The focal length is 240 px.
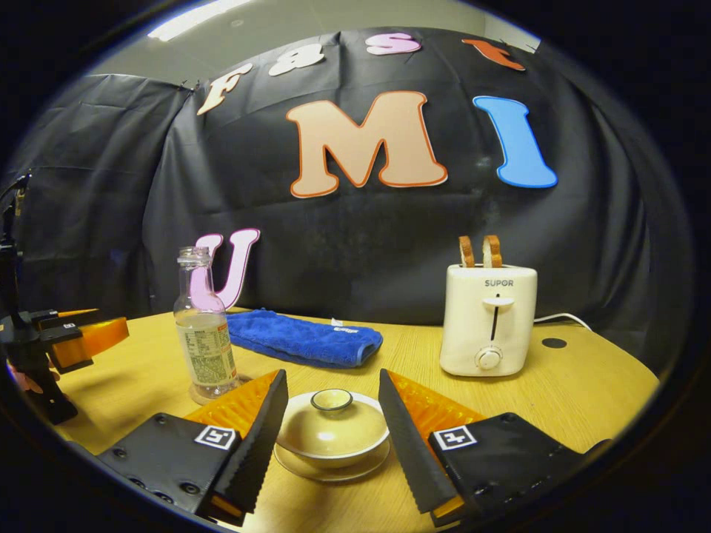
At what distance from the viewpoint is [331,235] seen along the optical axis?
1.964 feet

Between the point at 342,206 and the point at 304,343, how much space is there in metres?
0.378

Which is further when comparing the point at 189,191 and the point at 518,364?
the point at 189,191

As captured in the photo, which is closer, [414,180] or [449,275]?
[449,275]

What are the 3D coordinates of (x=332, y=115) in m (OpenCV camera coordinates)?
(-0.050, -0.442, 0.496)

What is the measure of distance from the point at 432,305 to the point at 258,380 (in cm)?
49.3

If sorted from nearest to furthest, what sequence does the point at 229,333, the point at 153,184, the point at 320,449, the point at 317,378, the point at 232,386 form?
1. the point at 320,449
2. the point at 232,386
3. the point at 317,378
4. the point at 229,333
5. the point at 153,184

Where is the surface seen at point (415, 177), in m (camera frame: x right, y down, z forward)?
(0.139, -0.231, 0.497)

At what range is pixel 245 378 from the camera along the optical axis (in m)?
0.276

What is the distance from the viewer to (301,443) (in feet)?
0.348

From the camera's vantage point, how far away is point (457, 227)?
50.1cm

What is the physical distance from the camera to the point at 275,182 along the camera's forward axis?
62.0 centimetres

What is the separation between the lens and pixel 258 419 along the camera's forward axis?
7.6cm

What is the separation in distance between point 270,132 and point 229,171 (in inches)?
8.43

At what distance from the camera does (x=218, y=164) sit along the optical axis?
686 mm

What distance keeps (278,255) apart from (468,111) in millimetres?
697

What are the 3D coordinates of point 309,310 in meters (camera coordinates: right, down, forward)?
(-0.134, 0.146, 0.667)

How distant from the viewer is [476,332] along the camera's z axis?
0.881ft

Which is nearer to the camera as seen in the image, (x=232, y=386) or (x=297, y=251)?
(x=232, y=386)

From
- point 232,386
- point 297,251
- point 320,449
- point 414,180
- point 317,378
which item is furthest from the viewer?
point 297,251

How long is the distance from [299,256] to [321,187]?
0.224 metres

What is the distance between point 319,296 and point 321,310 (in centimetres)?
4.8

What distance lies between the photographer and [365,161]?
510 mm
